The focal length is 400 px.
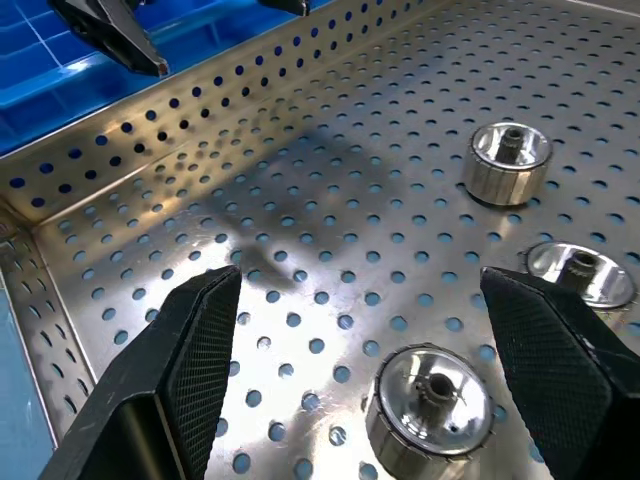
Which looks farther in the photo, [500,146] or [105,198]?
[105,198]

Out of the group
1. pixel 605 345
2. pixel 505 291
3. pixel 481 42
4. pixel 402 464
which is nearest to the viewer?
pixel 605 345

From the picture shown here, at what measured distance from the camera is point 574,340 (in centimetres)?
6.7

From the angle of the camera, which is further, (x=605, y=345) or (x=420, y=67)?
(x=420, y=67)

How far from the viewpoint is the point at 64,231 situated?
0.21 meters

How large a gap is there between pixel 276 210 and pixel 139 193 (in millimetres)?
84

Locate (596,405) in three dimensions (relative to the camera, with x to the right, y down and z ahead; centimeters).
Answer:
(4.4, 2.5, 6.1)

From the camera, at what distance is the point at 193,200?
0.21 metres

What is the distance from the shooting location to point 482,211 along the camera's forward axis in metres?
0.19

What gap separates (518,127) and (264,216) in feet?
0.42

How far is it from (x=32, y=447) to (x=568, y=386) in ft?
0.52

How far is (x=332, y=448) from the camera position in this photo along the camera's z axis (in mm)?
133

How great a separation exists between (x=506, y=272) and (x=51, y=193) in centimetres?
22.6

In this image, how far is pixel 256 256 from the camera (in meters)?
0.19

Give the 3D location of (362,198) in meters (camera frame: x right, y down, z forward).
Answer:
(0.025, -0.023, 0.201)

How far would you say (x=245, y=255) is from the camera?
18.9 centimetres

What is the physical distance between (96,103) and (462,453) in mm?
226

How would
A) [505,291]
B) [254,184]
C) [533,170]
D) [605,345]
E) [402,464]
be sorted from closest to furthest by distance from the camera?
[605,345]
[505,291]
[402,464]
[533,170]
[254,184]

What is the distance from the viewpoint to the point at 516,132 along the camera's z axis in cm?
17.6

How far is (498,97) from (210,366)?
239 millimetres

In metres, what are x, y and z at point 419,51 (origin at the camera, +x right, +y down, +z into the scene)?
(0.077, -0.140, 0.281)

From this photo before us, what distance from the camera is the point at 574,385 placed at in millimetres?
66

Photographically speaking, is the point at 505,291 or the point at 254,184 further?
the point at 254,184
